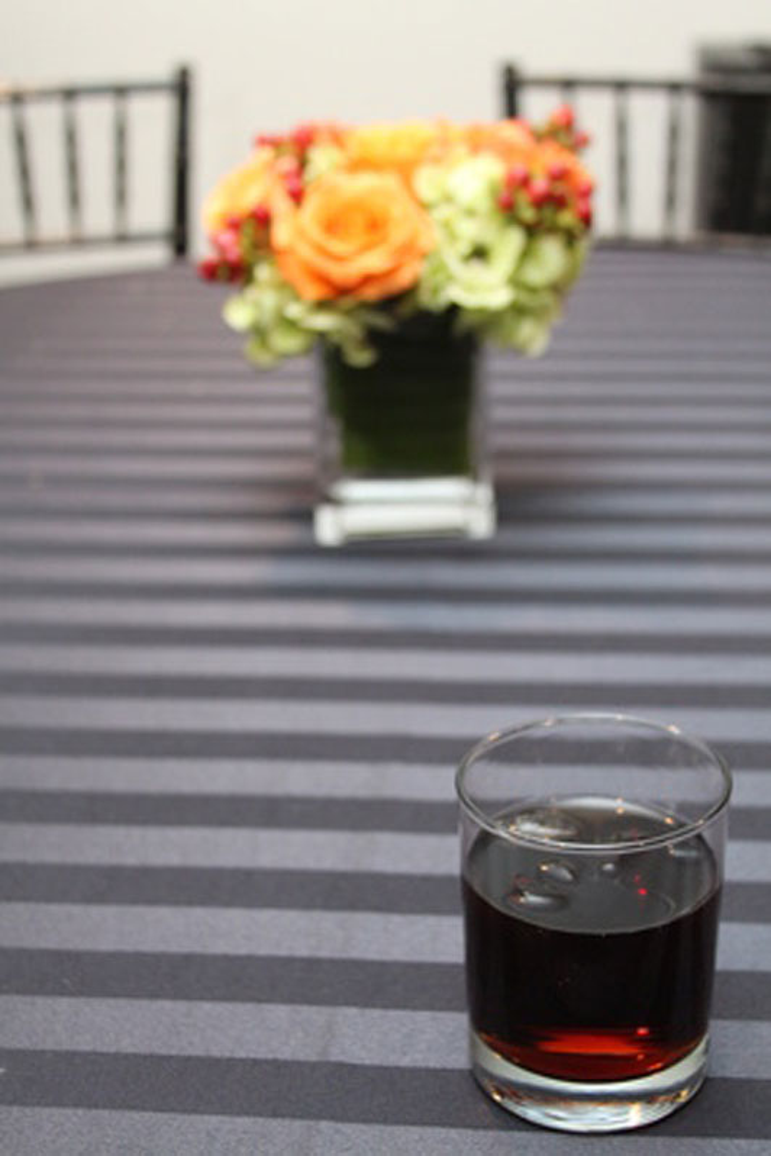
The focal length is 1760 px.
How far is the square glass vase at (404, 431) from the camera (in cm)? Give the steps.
Endpoints: (406, 320), (406, 537)
True span ≈ 15.0 cm
Span in the image = 537 − 320 = 217 px
Distance from the camera = focal length × true span ÷ span in the image = 1760 × 15.0 ÷ 217 = 121.7 cm
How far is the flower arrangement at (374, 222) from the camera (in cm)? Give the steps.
Endpoints: (205, 257), (592, 232)
True span ≈ 25.3 cm
Span in the image = √((592 − 205)² + (257 − 232)²) = 388 px
Distance from the camera = focal length × true span ÷ span in the image = 1760 × 25.3 ÷ 388 = 114.8 cm
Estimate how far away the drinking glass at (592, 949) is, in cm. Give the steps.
Endpoints: (592, 713), (592, 1133)
True span ≈ 14.4 cm
Span in the image = 1133 − 713 = 420 px
Distance from the camera = focal length × true span ÷ span in the image = 1760 × 14.4 ÷ 420 = 60.3 cm
